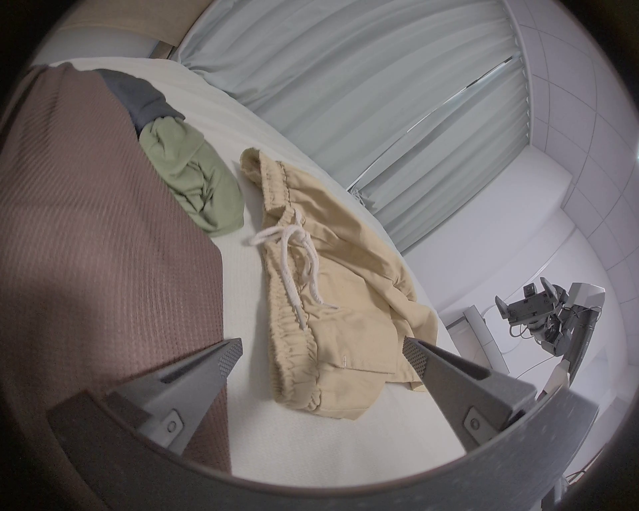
Of the spot at <426, 222> and the spot at <424, 182>, the lower depth value goes to the spot at <424, 182>.
The camera is separated from the spot at <249, 161> by 21.3 cm.
distance from the spot at <249, 161> to the spot at <312, 276> is roughly 18.7 cm
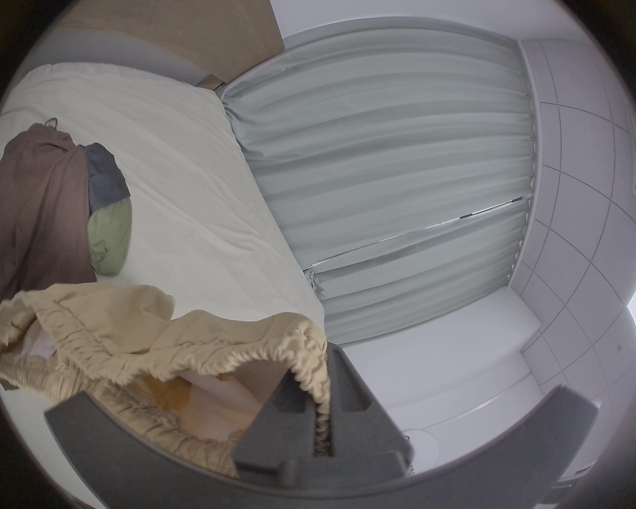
Of the spot at <463, 181> and the spot at <267, 102>, the lower depth value goes to the spot at <267, 102>.
The camera is separated from the spot at <402, 280> by 153.7 cm.
distance from the spot at <294, 223> to the spot at <463, 181> is roughly 136.6 cm
